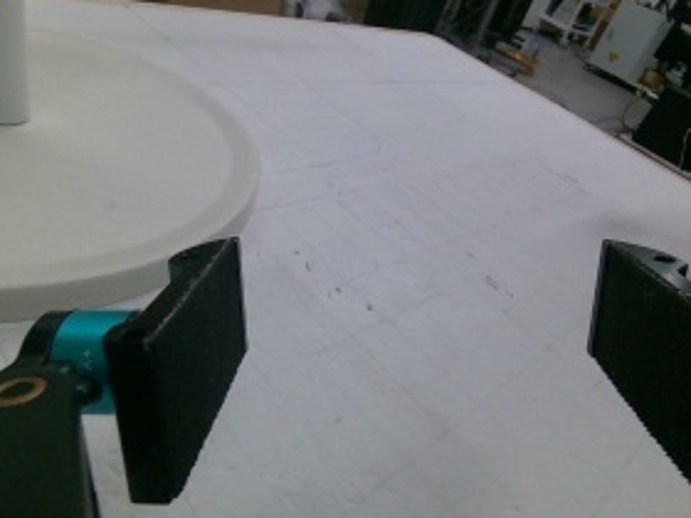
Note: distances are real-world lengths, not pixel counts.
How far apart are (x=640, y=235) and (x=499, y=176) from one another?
108mm

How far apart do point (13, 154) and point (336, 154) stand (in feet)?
0.536

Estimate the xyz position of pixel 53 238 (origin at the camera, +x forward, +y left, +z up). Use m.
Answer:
(0.176, 0.094, 0.007)

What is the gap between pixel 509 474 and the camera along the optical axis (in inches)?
6.68

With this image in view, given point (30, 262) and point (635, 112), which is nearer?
point (30, 262)

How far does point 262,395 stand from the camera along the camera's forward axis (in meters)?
0.165

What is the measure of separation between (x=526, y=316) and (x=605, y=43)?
197.16 inches

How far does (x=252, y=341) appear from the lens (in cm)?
18.1

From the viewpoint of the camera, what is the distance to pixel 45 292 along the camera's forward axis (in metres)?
0.160

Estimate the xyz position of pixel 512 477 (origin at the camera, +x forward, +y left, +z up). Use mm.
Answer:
(169, -53, -69)

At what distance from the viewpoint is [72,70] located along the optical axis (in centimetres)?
26.9

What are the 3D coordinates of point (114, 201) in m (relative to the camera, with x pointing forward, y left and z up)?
(0.200, 0.084, 0.021)

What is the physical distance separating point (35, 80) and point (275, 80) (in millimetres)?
163

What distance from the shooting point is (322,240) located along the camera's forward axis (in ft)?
0.785

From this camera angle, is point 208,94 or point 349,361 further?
point 208,94

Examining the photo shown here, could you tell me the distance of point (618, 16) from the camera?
4293mm

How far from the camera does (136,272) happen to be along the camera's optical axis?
17.7cm

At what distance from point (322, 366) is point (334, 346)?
0.011m

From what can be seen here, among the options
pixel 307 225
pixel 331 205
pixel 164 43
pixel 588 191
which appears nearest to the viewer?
pixel 307 225

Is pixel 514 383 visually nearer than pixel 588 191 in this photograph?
Yes

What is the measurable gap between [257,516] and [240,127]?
197 mm

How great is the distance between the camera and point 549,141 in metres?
0.472

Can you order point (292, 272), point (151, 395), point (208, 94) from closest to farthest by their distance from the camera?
point (151, 395)
point (292, 272)
point (208, 94)
